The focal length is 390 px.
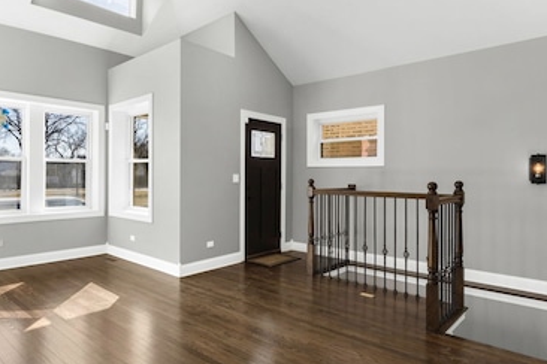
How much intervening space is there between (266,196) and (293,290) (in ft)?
6.61

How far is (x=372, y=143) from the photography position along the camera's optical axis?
6.14 meters

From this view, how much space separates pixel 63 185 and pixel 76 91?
140 cm

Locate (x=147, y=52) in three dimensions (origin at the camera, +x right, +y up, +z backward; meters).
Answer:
(-1.91, 1.95, -5.56)

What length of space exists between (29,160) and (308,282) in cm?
400

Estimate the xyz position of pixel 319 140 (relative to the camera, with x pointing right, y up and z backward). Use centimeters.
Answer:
(68, 69, -669)

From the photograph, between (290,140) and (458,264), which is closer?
(458,264)

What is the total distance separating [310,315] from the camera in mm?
3825

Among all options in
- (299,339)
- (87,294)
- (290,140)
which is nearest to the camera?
(299,339)

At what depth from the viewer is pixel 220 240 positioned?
5400 millimetres

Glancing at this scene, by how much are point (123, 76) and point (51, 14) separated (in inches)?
49.5

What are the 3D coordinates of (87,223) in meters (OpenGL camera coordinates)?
(-2.81, -0.62, -5.49)

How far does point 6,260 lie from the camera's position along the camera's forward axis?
4542 millimetres

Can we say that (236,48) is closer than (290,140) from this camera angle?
Yes

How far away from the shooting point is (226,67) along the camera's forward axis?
5.48 metres

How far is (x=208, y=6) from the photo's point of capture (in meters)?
5.53

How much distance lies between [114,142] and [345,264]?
12.6 ft

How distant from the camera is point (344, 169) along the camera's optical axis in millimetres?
6344

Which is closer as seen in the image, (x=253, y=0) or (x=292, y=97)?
(x=253, y=0)

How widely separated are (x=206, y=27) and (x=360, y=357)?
497 centimetres

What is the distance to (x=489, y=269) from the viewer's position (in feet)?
17.4

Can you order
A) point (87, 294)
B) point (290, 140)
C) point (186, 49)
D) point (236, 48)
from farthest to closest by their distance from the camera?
point (290, 140) > point (236, 48) > point (186, 49) > point (87, 294)

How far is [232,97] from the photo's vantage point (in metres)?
5.60
